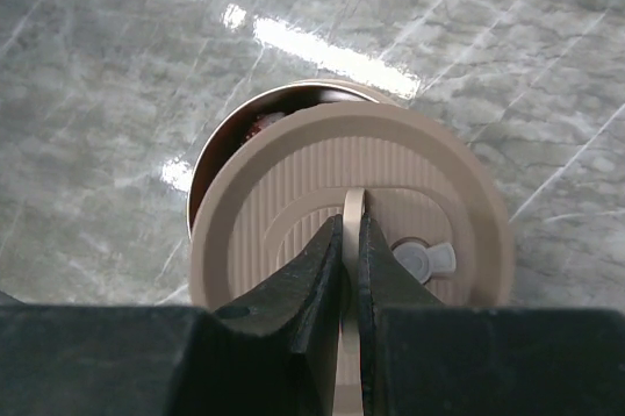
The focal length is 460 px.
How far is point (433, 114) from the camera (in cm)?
23.4
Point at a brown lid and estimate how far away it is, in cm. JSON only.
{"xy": [287, 180], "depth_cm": 16.3}
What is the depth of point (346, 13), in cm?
24.2
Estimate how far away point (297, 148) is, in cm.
16.1
